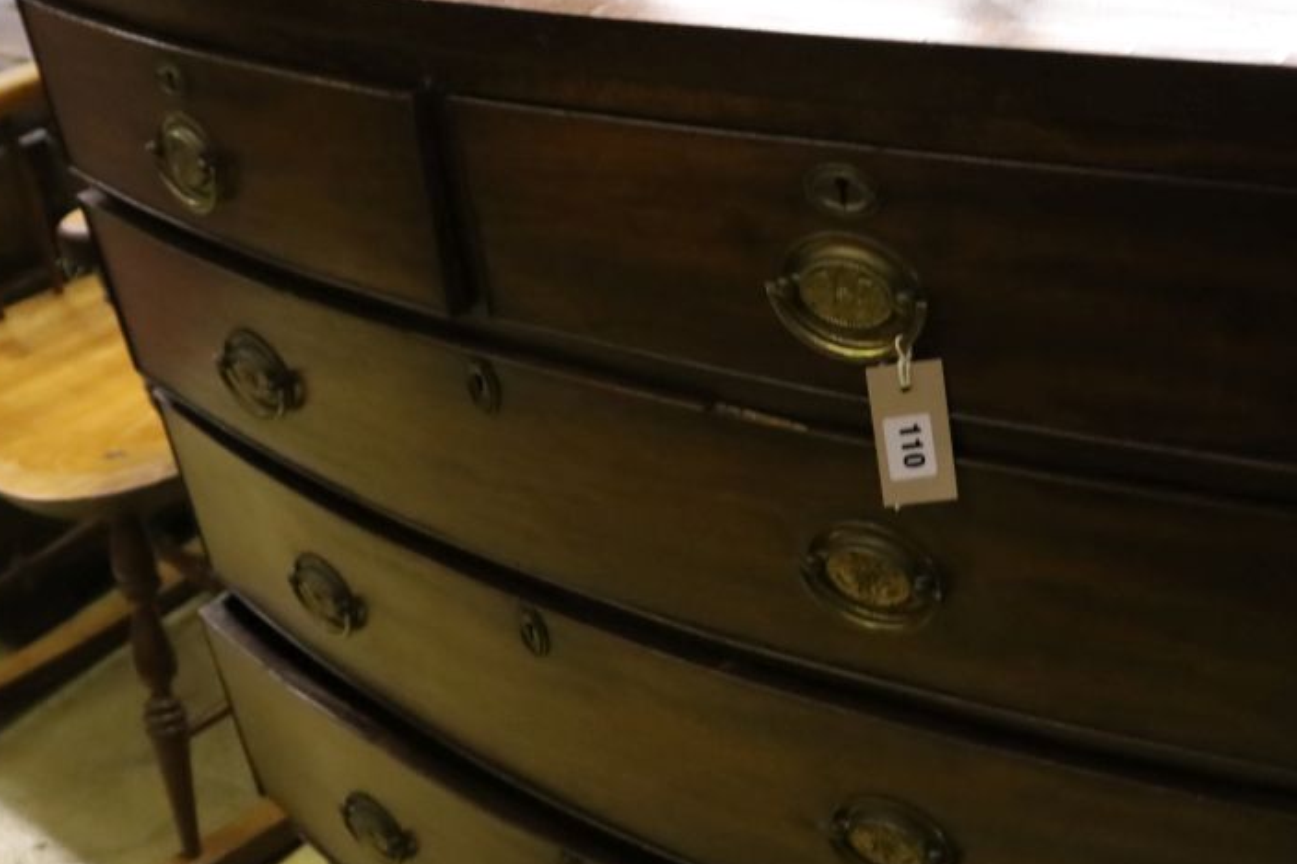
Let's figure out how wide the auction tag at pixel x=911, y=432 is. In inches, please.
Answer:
Something like 1.6 in.
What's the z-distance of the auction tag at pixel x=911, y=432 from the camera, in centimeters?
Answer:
155.6 cm from the camera.
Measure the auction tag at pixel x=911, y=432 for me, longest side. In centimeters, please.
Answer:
8.1 cm or so.
